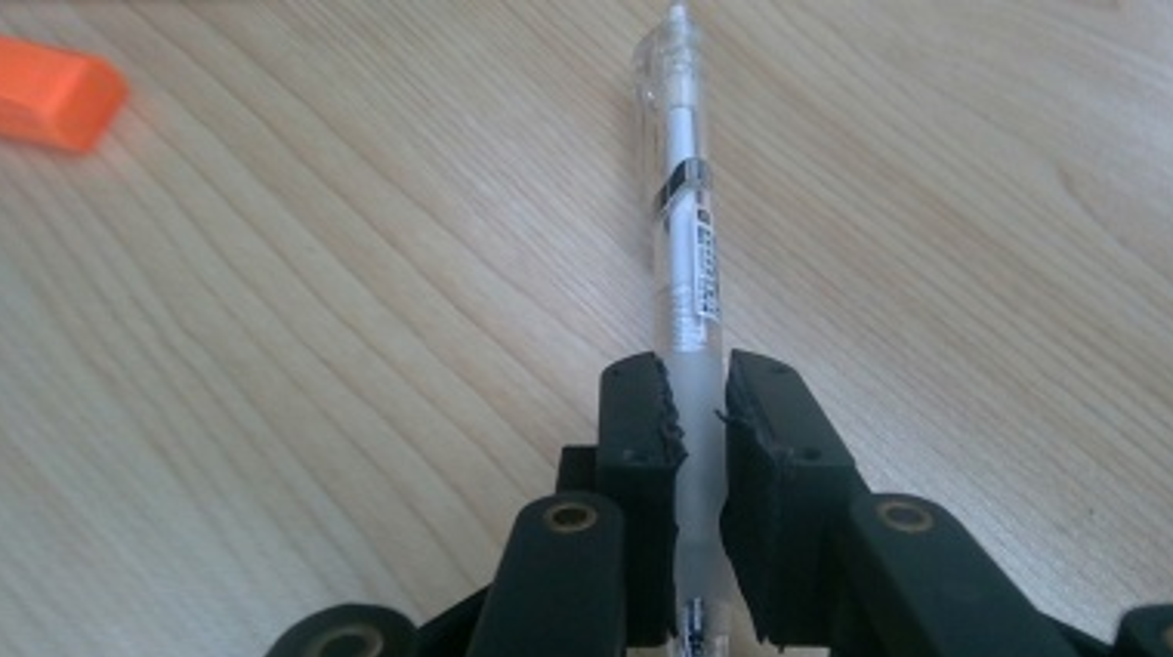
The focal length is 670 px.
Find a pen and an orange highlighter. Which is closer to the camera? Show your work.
Pen: at (671, 97), depth ~ 12.7 cm
Orange highlighter: at (50, 87), depth ~ 15.9 cm
Comparison: 12.7 < 15.9
Closer: pen
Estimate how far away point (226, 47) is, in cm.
17.8
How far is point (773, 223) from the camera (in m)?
0.148
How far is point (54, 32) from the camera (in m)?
0.184
